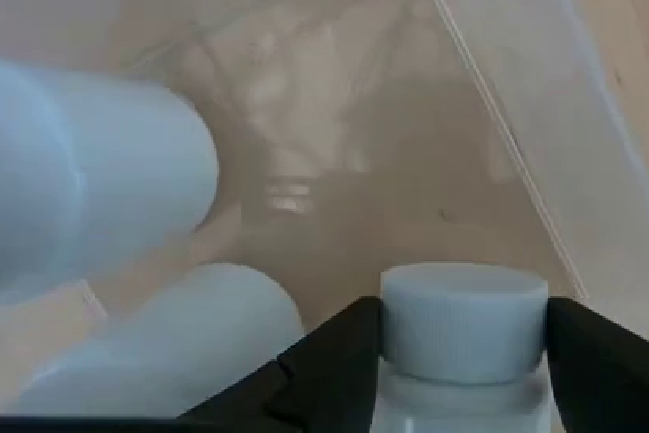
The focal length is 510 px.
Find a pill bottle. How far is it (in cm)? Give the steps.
Location: (460, 358)
Edges: (380, 385), (548, 394)
Apparent size = √((548 − 380)² + (394 − 385)²) = 168 px
True size ≈ 3.2 cm
Distance = focal length × true size ÷ apparent size = 510 × 3.2 ÷ 168 = 9.7 cm
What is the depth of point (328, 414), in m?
0.070
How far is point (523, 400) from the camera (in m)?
0.093
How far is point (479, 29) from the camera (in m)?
0.120
